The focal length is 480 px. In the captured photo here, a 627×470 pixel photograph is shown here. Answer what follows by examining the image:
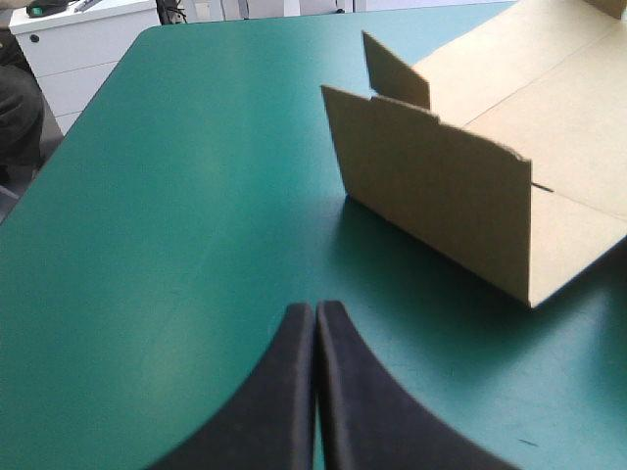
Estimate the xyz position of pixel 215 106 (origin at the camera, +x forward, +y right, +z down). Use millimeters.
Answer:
(553, -108, -120)

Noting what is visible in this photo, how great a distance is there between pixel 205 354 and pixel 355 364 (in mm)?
247

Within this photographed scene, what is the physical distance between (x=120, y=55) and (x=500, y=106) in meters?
1.45

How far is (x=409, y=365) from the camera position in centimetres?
29.5

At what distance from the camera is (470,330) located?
310 millimetres

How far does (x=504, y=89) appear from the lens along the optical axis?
17.33 inches

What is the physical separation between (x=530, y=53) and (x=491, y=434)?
35.9 cm

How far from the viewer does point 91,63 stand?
1.56 meters

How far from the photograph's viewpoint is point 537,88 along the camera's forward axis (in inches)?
17.22

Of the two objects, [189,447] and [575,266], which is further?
[575,266]

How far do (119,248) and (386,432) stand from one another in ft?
1.20

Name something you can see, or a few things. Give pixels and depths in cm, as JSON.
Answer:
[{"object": "wall", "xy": [431, 196], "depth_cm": 32.4}]

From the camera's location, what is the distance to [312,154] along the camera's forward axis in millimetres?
469

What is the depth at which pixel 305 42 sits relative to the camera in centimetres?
66.7

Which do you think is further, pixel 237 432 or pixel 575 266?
pixel 575 266

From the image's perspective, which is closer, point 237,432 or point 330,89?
point 237,432

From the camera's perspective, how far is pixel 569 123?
0.41 meters

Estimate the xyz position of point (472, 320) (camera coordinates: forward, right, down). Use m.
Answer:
(0.315, 0.106, 0.071)
